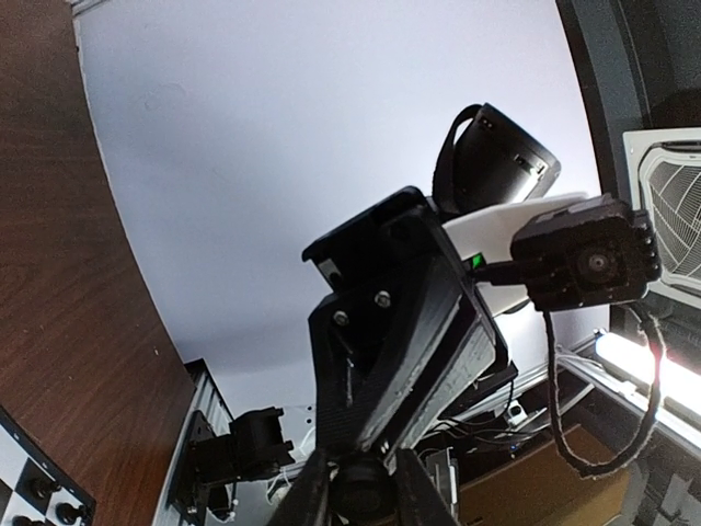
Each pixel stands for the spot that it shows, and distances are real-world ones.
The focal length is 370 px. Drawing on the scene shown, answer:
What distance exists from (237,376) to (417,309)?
60.1 centimetres

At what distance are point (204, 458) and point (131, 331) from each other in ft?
0.641

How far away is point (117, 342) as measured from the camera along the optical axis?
37.8cm

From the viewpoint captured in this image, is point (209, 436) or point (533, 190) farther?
point (209, 436)

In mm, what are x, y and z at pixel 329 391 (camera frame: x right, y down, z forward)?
(-10, 39, 118)

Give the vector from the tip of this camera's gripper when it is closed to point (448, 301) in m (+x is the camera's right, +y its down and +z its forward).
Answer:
(0.031, -0.043, 0.040)

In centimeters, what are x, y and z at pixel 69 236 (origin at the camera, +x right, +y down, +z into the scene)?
(-33.3, -4.3, 33.1)

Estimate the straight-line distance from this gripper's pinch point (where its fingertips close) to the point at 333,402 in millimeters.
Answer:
25

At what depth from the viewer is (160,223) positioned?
54.4 centimetres

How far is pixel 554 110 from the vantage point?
65.0 cm

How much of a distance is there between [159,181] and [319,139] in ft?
0.902

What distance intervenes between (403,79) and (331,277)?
1.778 ft

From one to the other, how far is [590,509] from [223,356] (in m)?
2.312

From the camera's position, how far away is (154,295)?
562 mm

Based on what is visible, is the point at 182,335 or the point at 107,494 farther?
the point at 182,335

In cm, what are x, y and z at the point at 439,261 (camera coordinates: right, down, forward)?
(3.0, -0.5, 13.6)

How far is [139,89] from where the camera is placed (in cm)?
49.5

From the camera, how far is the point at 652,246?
99mm

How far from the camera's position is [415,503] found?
64 millimetres

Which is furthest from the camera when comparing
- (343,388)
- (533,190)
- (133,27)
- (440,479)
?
(440,479)

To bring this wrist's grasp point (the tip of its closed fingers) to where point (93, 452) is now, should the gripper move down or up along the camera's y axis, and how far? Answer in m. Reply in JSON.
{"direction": "down", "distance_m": 0.113}

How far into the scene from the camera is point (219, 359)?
2.039ft

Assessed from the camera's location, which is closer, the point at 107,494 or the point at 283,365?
the point at 107,494

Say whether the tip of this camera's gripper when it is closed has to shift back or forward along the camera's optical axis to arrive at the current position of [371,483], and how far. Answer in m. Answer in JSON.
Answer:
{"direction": "back", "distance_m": 0.020}

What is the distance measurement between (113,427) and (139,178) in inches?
15.77

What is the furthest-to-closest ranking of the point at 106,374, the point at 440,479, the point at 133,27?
the point at 440,479
the point at 133,27
the point at 106,374

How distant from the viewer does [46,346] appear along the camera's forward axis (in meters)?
0.246
